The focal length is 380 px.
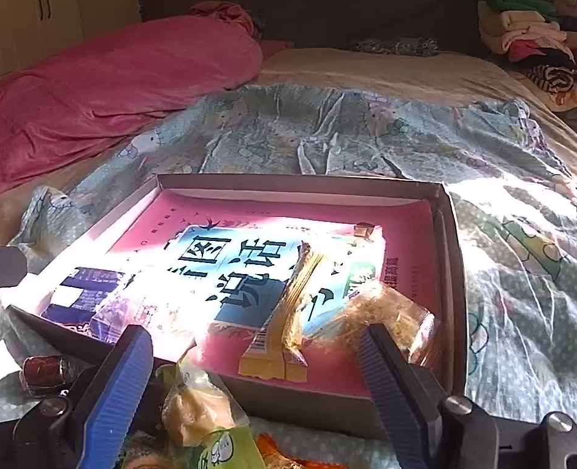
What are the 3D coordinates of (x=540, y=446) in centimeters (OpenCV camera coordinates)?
(5.8, 4.7, 6.1)

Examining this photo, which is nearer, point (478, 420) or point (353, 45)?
point (478, 420)

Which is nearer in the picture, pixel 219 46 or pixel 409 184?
pixel 409 184

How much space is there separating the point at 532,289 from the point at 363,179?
0.589 feet

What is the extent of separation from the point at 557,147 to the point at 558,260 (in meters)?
0.388

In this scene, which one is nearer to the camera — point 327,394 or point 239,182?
point 327,394

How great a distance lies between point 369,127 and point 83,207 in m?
0.428

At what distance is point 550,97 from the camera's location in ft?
3.740

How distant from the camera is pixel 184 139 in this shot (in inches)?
24.02

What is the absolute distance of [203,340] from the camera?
0.231 metres

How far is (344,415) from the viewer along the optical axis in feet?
0.541

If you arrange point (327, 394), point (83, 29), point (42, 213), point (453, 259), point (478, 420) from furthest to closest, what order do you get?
point (83, 29) → point (42, 213) → point (453, 259) → point (327, 394) → point (478, 420)

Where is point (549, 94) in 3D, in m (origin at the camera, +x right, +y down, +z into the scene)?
(1.030, -0.537, 1.138)

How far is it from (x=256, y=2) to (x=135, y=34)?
1.402m

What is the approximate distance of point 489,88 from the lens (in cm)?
85.5

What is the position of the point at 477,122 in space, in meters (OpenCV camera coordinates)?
(0.322, -0.186, 0.561)

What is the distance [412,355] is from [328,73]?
101.8 centimetres

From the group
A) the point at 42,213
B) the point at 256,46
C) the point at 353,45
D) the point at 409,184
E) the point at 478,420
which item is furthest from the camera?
the point at 353,45

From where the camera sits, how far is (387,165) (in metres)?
0.462

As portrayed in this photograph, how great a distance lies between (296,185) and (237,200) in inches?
2.58

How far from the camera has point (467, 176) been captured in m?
0.413

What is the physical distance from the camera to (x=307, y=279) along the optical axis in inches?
8.80

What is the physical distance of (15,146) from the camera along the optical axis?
544 millimetres
